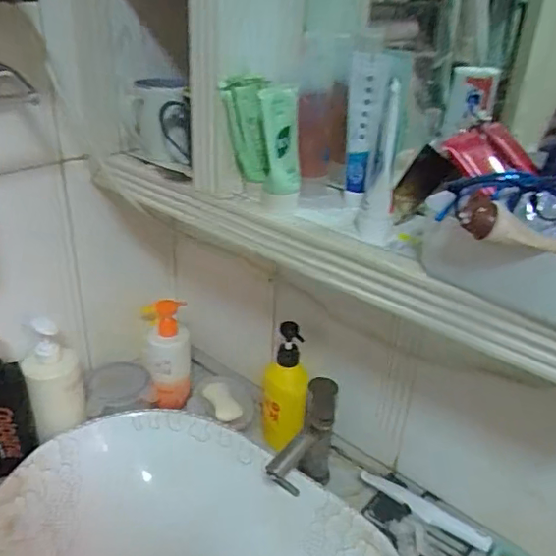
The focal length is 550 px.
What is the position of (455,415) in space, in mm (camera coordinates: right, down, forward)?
(235, 182, 727)

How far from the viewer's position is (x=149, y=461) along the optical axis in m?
0.824

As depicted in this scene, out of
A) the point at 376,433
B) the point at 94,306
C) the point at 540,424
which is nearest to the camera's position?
the point at 540,424

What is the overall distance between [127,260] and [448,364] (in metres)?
0.521

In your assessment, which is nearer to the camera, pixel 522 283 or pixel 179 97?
pixel 522 283

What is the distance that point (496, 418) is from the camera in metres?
0.685

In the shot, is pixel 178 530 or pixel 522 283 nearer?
pixel 522 283

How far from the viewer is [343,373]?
2.665ft

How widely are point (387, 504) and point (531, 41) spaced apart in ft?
5.195

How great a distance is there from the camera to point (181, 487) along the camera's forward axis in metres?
0.809

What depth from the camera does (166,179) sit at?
707mm

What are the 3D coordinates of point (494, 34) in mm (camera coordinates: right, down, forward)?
(666, -748, 1685)

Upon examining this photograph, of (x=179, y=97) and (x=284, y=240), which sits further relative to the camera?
(x=179, y=97)

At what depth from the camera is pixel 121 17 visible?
713 mm

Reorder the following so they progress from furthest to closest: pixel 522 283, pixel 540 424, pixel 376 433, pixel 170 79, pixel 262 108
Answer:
pixel 376 433
pixel 170 79
pixel 540 424
pixel 262 108
pixel 522 283

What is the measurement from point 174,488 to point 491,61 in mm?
1599

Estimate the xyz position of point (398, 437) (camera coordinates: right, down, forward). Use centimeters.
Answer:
(17.5, 23.3, 79.8)

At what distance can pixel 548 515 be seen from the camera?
677 mm

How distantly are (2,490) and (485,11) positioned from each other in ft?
5.643

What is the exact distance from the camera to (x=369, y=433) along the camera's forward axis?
829 mm

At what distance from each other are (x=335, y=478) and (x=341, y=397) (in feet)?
0.459

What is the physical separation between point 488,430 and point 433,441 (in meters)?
0.089

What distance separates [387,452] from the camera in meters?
0.819
